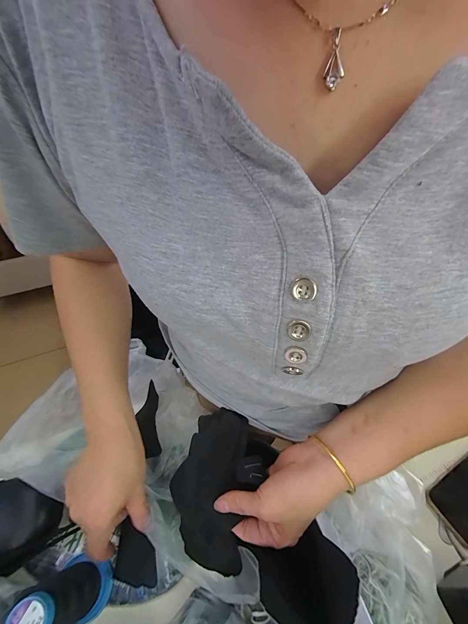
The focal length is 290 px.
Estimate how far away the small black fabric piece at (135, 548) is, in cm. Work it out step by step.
Opposite edges: (128, 517), (119, 581)
Real span: about 7.4 cm
Span in the image = sqrt((128 - 119)^2 + (581 - 517)^2) = 65 px
Distance = focal length * real span / span in the image = 290 * 7.4 / 65 = 33.0 cm
